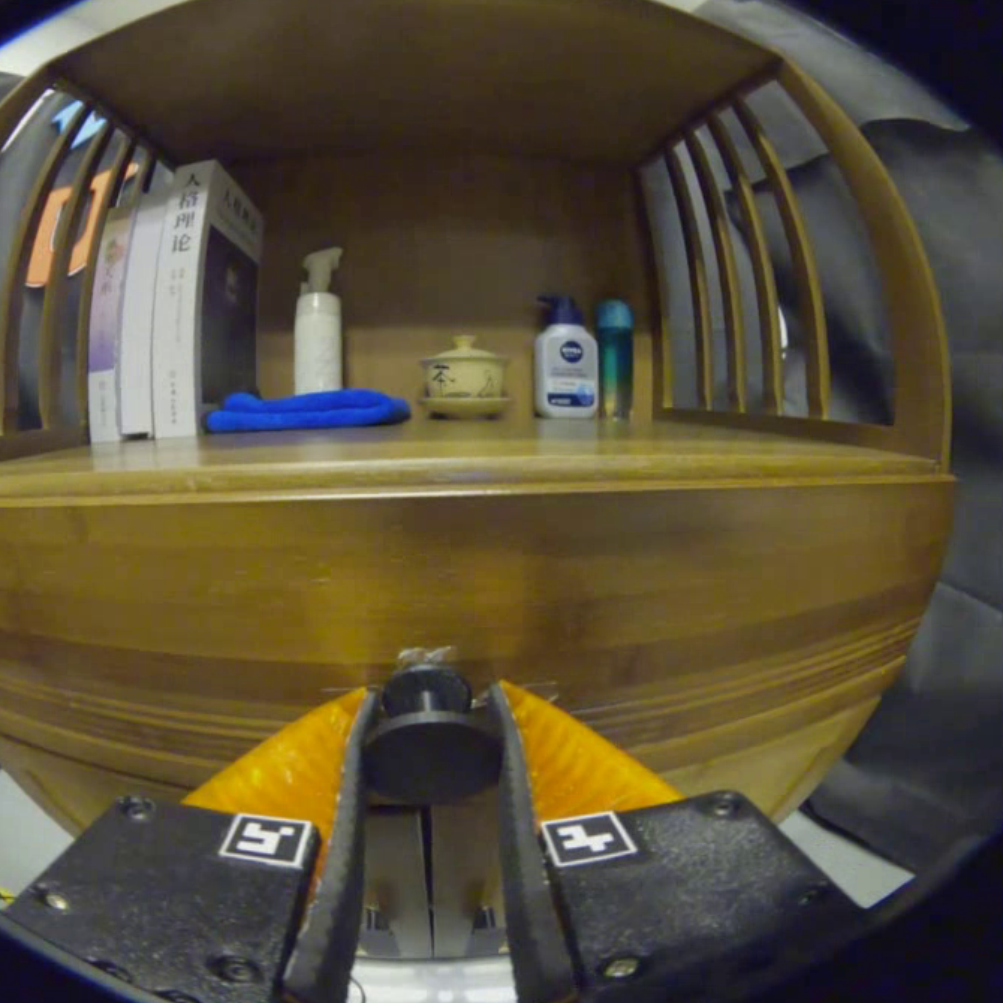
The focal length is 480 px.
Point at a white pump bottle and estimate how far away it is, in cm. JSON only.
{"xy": [318, 331], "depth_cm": 40.2}
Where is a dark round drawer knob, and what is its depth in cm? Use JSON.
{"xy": [427, 740], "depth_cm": 9.8}
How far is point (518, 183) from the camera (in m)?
0.41
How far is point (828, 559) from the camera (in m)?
0.14
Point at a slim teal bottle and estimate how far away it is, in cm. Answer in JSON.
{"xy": [614, 354], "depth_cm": 44.3}
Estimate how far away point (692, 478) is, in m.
0.13
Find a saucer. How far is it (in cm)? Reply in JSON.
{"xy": [466, 409], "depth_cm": 40.5}
